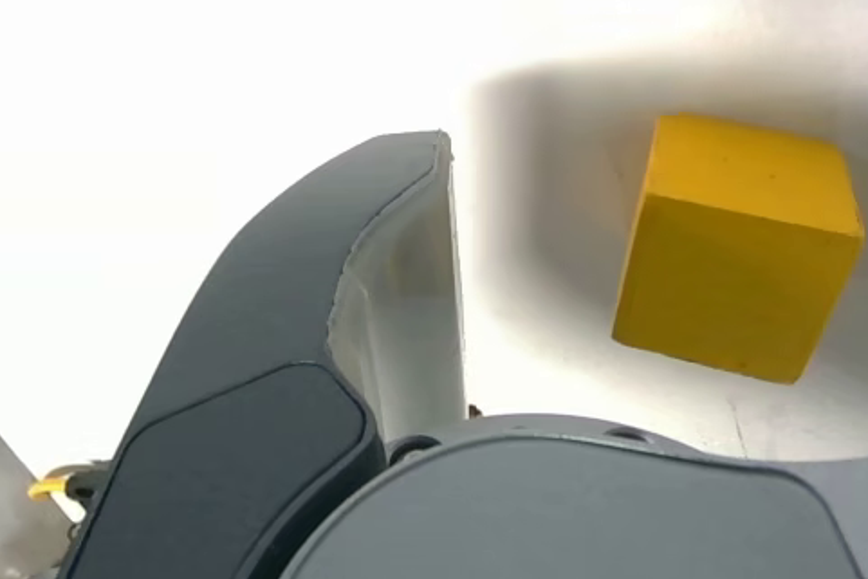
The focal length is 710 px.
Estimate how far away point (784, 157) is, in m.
0.150
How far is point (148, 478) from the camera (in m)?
0.065
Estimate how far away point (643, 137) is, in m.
0.173
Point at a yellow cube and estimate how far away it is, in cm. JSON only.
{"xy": [749, 229], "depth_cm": 13.4}
